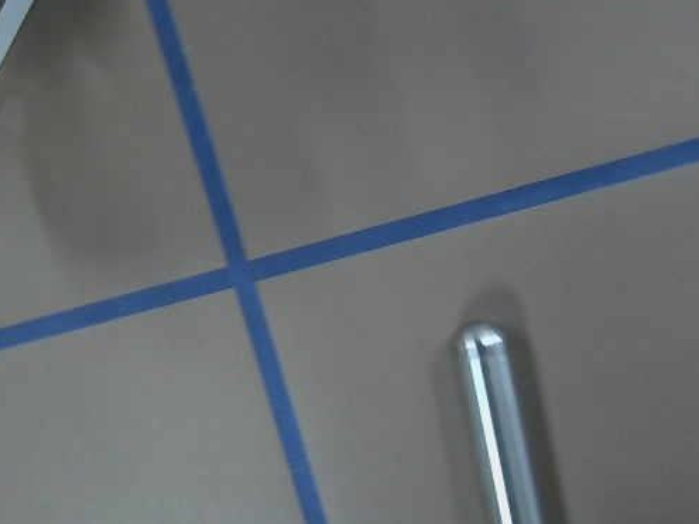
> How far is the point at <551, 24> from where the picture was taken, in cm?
27.2
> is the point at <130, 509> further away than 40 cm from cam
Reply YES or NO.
NO.
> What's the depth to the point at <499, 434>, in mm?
276
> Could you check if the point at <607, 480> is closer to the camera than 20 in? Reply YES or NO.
YES.
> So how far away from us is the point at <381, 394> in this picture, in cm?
29.4
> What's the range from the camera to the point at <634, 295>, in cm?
28.1
